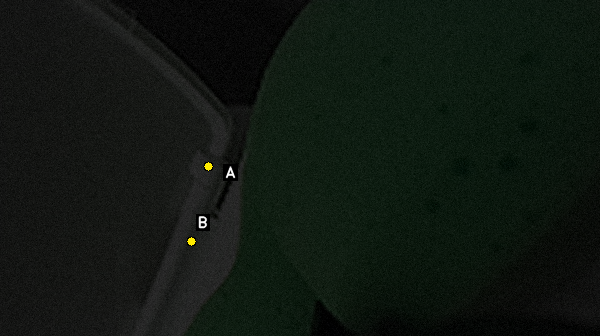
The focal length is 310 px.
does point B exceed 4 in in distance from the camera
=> yep
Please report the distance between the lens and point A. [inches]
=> approximately 9.3 in
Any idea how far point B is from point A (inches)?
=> approximately 2.6 in
